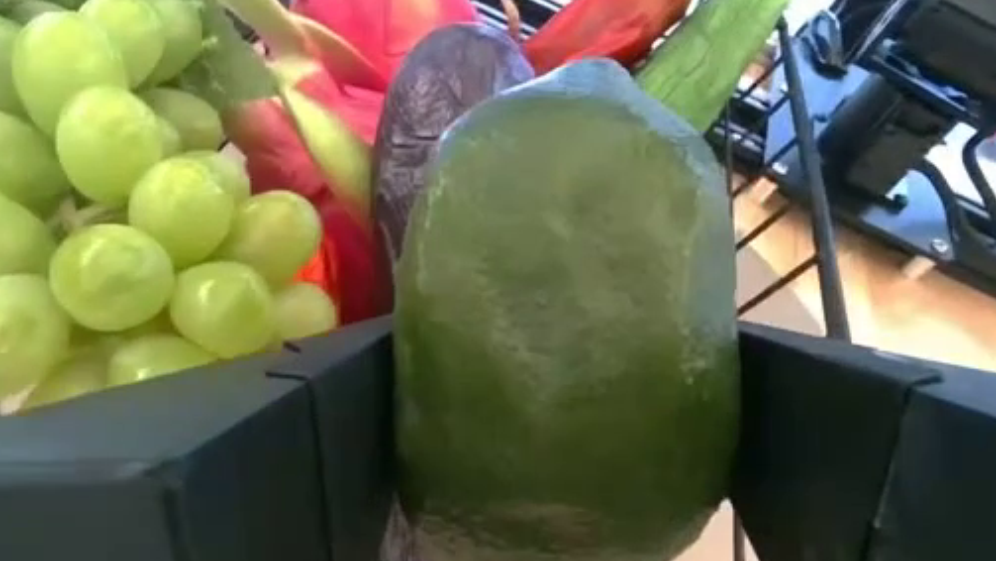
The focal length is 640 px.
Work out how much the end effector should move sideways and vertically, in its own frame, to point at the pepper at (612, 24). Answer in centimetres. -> 3.7 centimetres to the right; 4.9 centimetres up
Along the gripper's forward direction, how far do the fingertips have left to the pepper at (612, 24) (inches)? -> 6.7 inches
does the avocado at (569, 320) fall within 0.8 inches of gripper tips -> No
